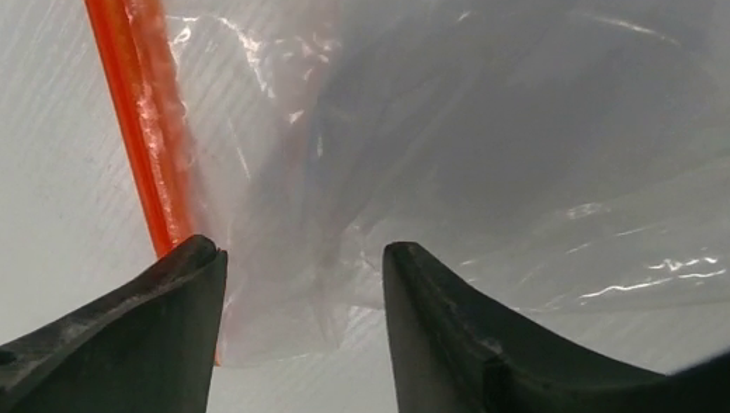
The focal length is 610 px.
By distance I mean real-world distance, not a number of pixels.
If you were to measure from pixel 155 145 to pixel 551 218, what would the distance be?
0.113 metres

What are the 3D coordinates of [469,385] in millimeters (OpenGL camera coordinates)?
(13, -22, -76)

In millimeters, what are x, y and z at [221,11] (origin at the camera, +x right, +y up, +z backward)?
(-38, 51, -155)

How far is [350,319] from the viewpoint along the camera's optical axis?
0.189 m

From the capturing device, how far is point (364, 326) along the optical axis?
0.621 ft

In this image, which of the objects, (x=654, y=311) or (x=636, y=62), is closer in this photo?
(x=636, y=62)

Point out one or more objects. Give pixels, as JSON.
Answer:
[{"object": "clear zip-top bag", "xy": [565, 125]}]

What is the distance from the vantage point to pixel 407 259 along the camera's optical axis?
0.129 m

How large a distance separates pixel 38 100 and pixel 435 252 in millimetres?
124

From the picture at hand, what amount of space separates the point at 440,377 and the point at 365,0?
0.326 feet

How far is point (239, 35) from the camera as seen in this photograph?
157mm

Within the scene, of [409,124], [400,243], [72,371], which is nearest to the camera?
[72,371]

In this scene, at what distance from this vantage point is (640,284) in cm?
17.9

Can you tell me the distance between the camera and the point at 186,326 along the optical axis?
10.9 cm

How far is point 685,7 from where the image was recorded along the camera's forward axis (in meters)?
0.149

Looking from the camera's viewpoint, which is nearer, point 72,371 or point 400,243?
point 72,371

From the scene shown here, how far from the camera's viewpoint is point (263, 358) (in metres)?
0.196

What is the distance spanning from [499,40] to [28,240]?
0.503 feet
